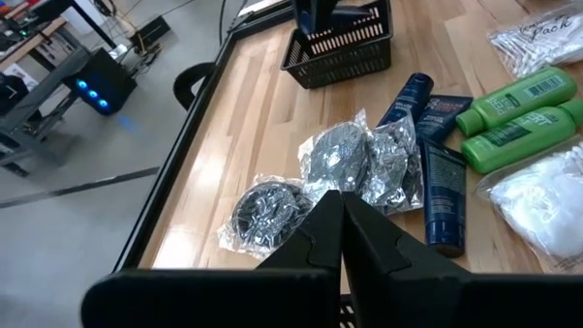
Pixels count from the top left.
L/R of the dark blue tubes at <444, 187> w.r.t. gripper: Right
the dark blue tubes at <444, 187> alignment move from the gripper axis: Right 97 mm / down 54 mm
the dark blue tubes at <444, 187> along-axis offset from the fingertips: 134 mm
